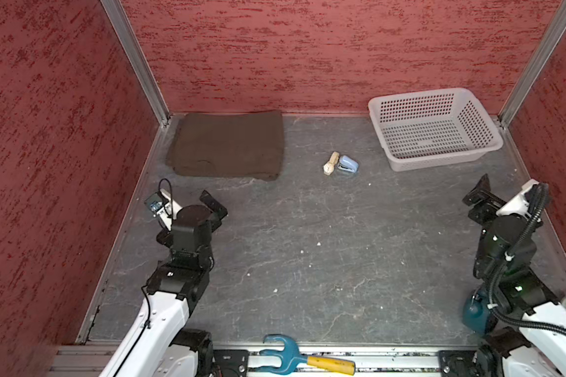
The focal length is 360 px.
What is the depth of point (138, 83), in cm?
112.7
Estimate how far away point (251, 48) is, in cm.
106.8
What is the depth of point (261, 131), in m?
1.186
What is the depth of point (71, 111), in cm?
81.2
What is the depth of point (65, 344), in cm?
81.2
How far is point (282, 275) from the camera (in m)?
0.885
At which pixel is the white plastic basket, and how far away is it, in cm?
(451, 122), 121.4 cm
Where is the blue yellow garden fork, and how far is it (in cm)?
(294, 360), 74.8 cm
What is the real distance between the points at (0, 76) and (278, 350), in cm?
75.5
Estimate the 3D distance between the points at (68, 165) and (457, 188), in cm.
101.1
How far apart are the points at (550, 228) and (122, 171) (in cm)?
124.2
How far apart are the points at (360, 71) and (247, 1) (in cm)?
39.5
